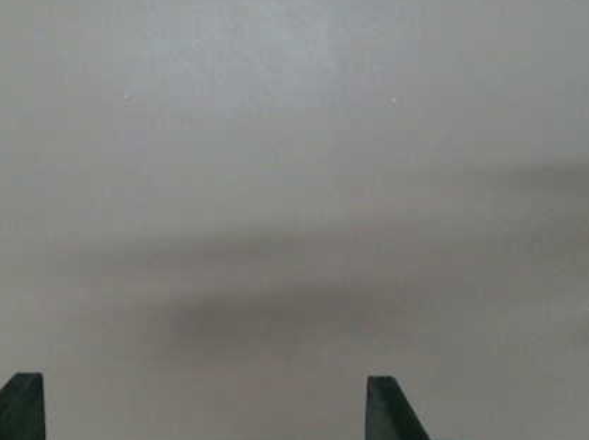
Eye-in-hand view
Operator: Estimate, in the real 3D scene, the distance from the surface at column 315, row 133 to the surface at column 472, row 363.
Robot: About 12.0in.
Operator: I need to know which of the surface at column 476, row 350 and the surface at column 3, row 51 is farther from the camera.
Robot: The surface at column 476, row 350.
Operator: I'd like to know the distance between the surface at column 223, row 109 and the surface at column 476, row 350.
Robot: About 14.9in.
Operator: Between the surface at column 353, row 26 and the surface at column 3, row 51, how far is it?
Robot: About 14.4in.
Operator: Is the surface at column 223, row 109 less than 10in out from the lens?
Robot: No.
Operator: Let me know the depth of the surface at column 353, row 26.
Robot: About 21.8in.
